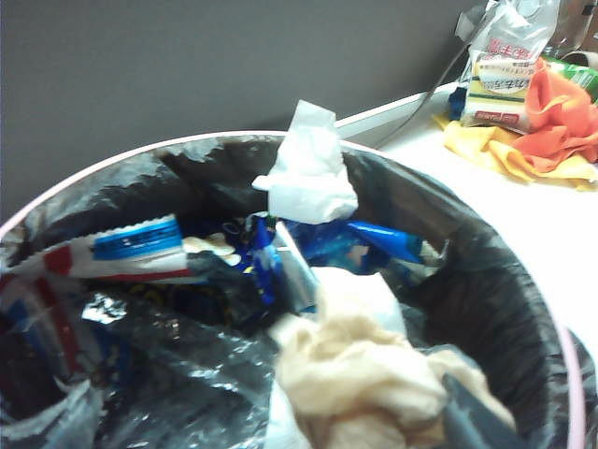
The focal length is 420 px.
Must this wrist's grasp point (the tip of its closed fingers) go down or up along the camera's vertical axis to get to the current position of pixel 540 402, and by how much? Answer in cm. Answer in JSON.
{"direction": "down", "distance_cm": 2.8}

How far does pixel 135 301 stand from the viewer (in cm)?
16.8

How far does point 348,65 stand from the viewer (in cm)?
67.2

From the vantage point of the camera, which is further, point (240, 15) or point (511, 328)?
point (240, 15)

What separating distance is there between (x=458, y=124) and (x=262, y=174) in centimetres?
60.5

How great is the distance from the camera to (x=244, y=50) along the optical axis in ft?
1.780

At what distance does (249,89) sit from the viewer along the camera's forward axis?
58.5 centimetres

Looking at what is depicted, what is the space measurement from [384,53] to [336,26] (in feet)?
0.420

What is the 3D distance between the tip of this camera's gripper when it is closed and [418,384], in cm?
3.5

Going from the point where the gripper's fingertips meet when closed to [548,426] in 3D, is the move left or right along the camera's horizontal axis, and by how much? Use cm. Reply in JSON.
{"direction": "right", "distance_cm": 9.4}

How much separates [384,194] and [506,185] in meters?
0.516

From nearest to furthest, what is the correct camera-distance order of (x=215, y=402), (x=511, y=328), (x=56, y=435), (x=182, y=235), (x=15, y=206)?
(x=56, y=435) → (x=215, y=402) → (x=511, y=328) → (x=182, y=235) → (x=15, y=206)

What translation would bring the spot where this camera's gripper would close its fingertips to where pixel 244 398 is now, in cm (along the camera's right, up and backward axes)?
(-1.4, -2.6, -6.2)

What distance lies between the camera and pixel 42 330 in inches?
6.75

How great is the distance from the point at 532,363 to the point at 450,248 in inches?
2.77

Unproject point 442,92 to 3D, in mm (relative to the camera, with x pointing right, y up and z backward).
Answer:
(272, 268, -857)

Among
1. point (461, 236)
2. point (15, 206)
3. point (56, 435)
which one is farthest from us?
point (15, 206)

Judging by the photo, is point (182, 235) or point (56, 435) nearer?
point (56, 435)

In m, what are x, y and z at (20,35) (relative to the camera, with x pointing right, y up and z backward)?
(-0.266, 0.177, -0.392)

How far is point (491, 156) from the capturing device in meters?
0.716

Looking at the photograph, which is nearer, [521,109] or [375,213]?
[375,213]

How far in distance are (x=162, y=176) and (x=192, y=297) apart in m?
0.087

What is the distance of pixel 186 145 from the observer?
0.246m

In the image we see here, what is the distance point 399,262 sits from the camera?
0.227 meters

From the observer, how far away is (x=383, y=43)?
68.8cm

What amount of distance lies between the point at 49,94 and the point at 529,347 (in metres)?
0.481

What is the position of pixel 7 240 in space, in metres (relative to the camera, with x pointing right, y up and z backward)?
(-0.131, -0.007, -0.185)
